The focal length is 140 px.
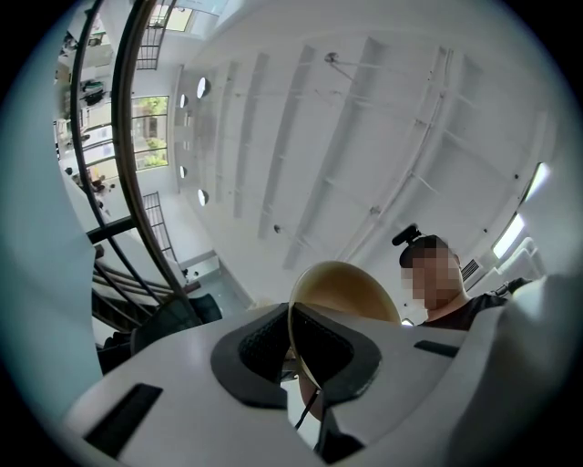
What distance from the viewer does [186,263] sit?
144.25 inches

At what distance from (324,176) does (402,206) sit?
152.6 cm

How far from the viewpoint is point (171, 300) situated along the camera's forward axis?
2.362 feet

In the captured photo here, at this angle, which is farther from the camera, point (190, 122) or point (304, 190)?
point (190, 122)

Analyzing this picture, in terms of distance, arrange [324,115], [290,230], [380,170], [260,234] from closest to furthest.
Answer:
[380,170] < [324,115] < [290,230] < [260,234]

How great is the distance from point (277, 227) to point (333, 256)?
55.50 inches

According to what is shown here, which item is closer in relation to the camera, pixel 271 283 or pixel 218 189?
pixel 271 283

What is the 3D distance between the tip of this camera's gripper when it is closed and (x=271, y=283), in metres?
4.246

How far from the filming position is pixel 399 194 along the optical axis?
1695 millimetres

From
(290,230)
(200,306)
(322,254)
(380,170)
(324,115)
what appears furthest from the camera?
(290,230)

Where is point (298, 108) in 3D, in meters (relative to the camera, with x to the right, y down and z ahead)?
(0.213, -2.890, 2.489)

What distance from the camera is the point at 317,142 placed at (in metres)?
2.501

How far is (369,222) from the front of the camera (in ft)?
6.977

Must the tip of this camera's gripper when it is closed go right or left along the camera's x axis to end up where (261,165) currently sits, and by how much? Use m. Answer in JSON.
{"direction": "left", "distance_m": 0.785}

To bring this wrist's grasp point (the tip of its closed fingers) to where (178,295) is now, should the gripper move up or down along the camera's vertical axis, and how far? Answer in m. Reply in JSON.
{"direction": "down", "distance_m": 0.386}

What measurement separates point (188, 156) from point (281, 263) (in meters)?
6.065

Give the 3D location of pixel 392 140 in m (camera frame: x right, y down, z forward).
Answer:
(1.572, -1.426, 1.565)

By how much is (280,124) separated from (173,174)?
18.748ft

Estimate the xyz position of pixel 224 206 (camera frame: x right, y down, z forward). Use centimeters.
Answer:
(-271.2, -116.8, 542.3)

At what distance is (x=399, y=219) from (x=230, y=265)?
4333mm

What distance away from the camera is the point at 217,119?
3.746 metres

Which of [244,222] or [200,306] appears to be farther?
[244,222]

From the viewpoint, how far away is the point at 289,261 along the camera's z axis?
411.0 cm

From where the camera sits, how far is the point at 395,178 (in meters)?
1.694

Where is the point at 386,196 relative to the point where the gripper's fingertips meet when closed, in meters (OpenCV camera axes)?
(1.540, -0.653, 1.765)

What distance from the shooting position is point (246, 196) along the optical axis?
4527 millimetres

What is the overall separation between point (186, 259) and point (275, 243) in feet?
9.528
